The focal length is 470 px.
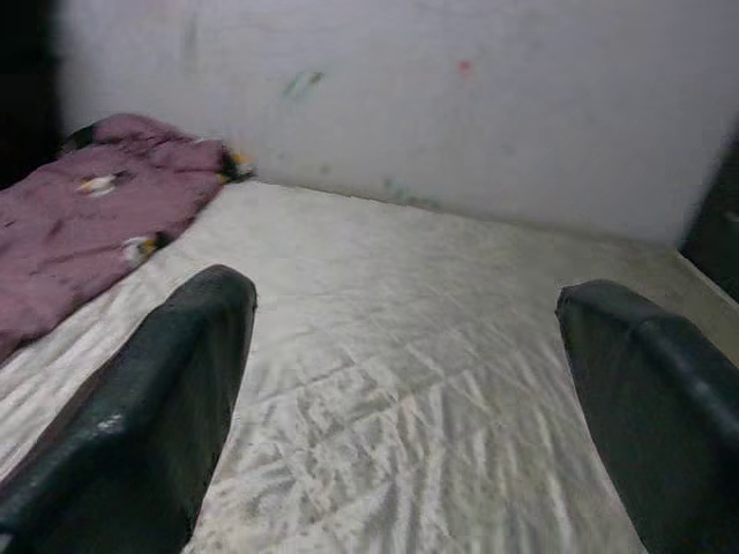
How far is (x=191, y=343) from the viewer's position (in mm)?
69

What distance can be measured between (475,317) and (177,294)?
0.859m

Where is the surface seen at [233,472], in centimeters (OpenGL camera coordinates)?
(-15.7, -23.3, -54.2)

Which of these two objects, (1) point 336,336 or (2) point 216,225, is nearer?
(1) point 336,336

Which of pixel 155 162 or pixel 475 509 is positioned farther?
pixel 155 162

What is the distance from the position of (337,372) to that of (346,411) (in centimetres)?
8.0

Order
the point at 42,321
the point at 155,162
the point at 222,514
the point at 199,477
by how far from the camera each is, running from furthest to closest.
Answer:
the point at 155,162 → the point at 42,321 → the point at 222,514 → the point at 199,477

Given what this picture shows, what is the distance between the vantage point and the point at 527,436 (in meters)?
0.654

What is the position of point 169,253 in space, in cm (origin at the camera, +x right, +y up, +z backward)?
(-40.7, 3.4, -95.5)

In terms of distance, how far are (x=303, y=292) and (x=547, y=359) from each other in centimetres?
45.7

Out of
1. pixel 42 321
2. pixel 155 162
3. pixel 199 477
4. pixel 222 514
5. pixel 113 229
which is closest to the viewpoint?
pixel 199 477

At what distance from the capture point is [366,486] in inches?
21.68

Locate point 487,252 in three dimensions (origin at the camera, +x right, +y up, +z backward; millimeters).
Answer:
(293, 45, -1175)

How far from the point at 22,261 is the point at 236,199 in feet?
1.727

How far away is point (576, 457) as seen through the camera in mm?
633

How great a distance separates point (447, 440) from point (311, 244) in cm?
58.2

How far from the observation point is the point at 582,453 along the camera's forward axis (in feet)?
2.108

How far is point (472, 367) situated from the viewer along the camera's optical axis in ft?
2.524

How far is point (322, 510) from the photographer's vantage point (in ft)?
1.692

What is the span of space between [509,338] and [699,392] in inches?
32.63

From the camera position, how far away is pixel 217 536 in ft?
1.562

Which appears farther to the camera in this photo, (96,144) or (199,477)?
(96,144)

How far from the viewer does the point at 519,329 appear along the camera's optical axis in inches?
34.96
